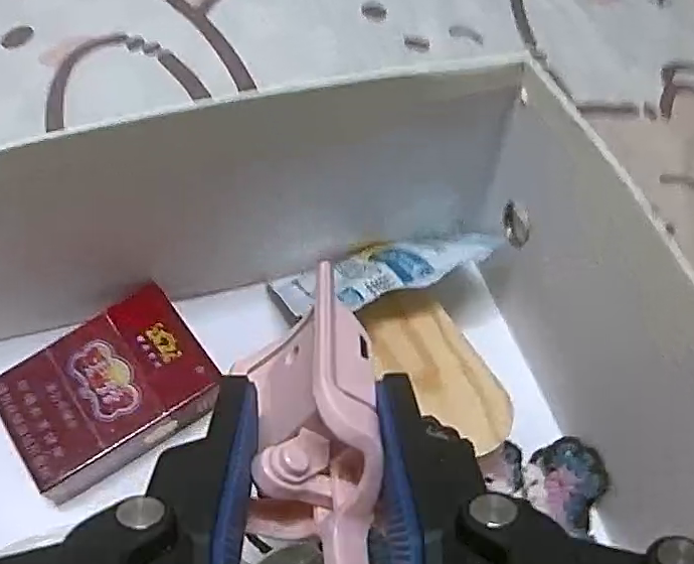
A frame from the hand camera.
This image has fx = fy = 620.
Q: what is distance of the pink eyelash curler to the camera
A: 4.2 inches
Q: how far away is the surface at (363, 383) from the camera in this shot
A: 4.5 inches
Q: What's the range from the camera to the surface at (460, 163)?
A: 10.3 inches
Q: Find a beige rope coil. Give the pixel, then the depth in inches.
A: not in view
